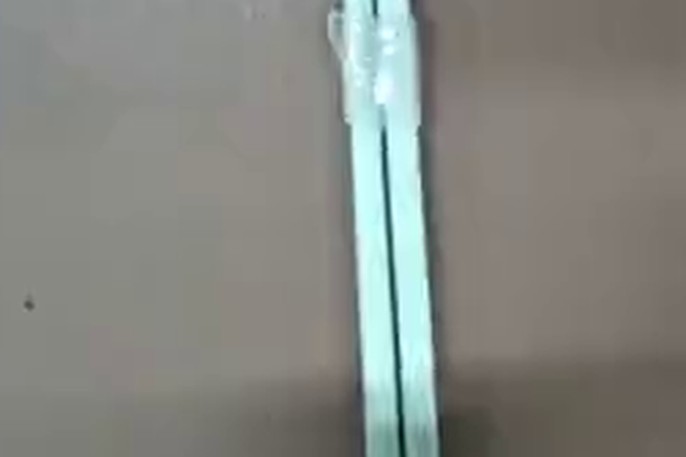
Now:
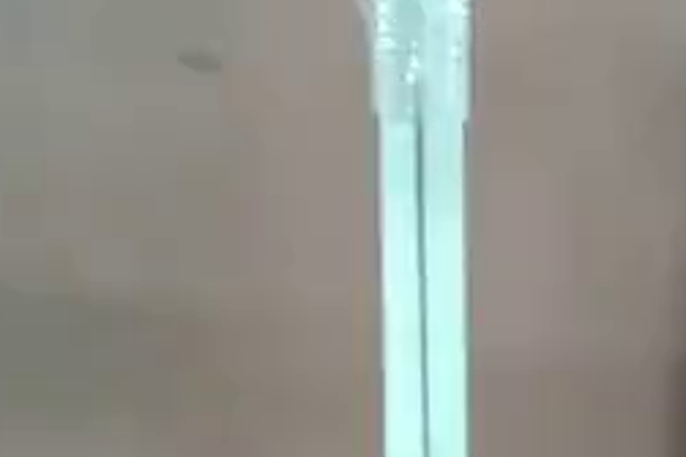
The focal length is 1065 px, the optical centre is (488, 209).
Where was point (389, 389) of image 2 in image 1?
moved
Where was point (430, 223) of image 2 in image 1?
moved
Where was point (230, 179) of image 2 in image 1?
out of view
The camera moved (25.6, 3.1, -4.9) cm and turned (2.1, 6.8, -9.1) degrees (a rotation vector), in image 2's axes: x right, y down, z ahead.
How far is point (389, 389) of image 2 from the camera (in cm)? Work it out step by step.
Same point in image 1: it moved, so can't triangulate
Estimated depth ≈ 15.0 cm
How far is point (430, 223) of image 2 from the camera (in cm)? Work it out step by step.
Same point in image 1: it moved, so can't triangulate
Estimated depth ≈ 14.7 cm
